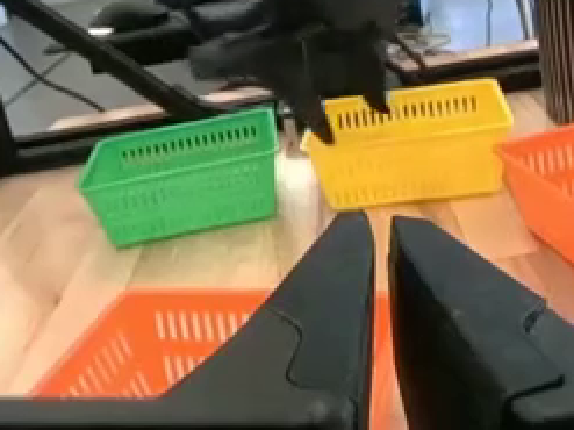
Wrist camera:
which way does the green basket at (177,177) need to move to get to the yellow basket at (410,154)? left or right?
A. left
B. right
B.
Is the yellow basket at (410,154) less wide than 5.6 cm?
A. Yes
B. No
B.
